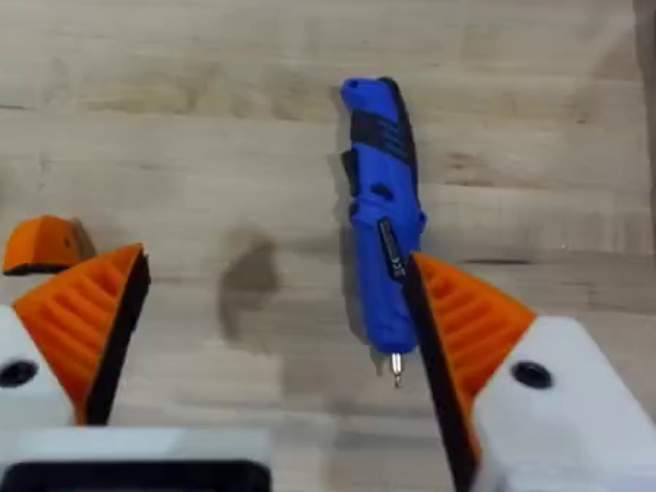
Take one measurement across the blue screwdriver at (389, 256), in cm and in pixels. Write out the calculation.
True size ≈ 20.1 cm
Endpoints: (373, 79), (399, 356)
Size in the image = sqrt((399 - 373)^2 + (356 - 79)^2) = 278 px
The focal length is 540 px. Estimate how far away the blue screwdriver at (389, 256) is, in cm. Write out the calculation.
Depth = focal length * true size / size in the image = 540 * 20.1 / 278 = 39.0 cm
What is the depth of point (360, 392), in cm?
41.0
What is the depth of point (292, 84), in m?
0.43
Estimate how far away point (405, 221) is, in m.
0.38
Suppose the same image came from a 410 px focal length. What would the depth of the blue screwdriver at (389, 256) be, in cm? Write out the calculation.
Depth = focal length * true size / size in the image = 410 * 20.1 / 278 = 29.6 cm
